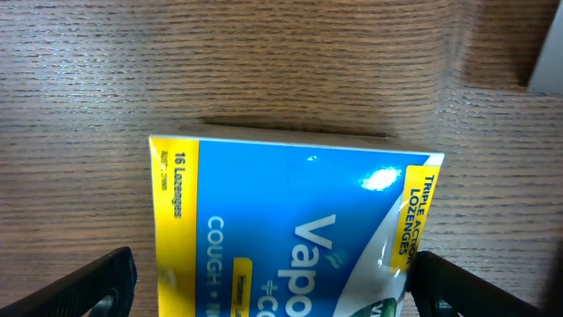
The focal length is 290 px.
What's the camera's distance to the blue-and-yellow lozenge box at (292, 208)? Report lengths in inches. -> 3.1
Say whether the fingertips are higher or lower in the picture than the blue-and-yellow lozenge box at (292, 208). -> lower
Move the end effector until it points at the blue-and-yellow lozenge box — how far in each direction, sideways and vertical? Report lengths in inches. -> right 0.2 and up 1.0
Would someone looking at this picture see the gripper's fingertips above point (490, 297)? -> yes
